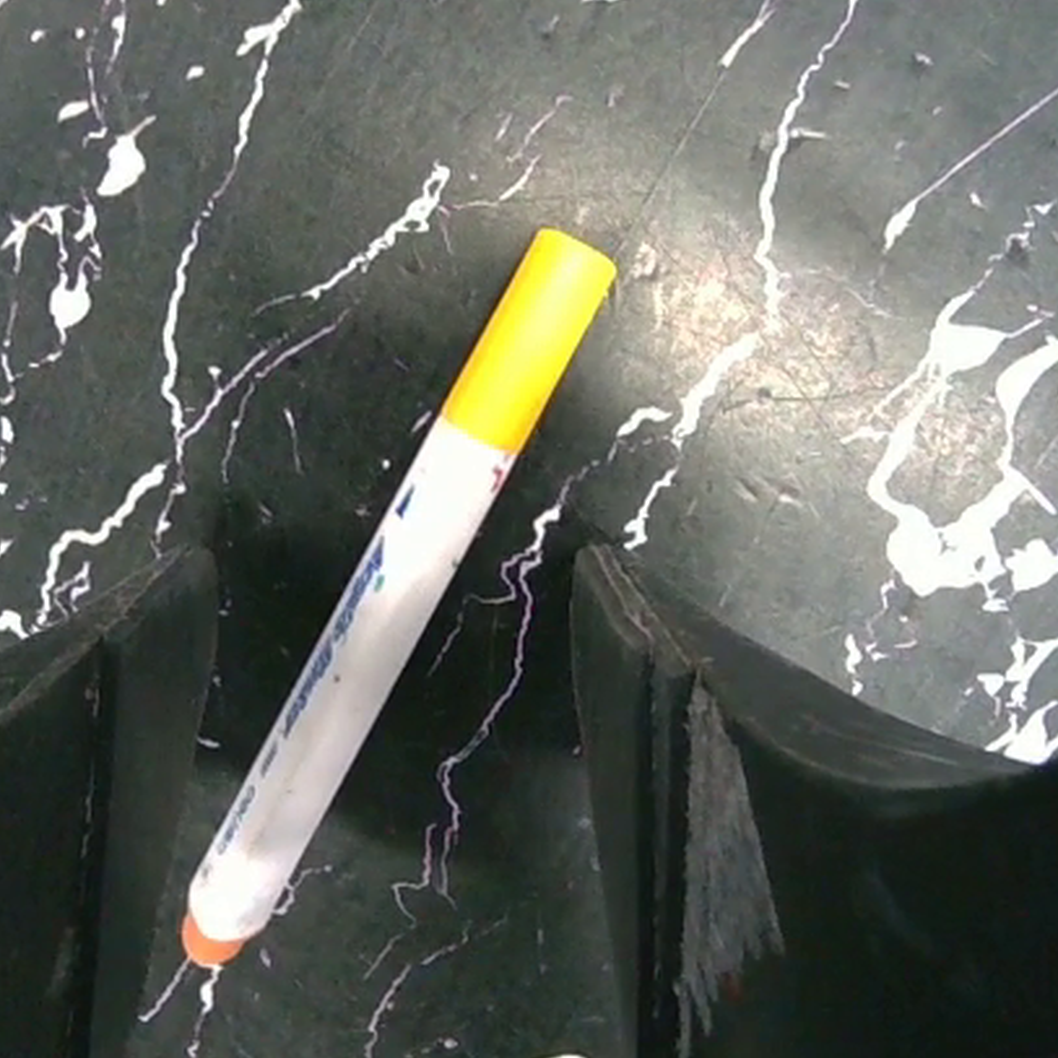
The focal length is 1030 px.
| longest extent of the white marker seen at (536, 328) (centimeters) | 12 |
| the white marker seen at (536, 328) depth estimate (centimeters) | 14 |
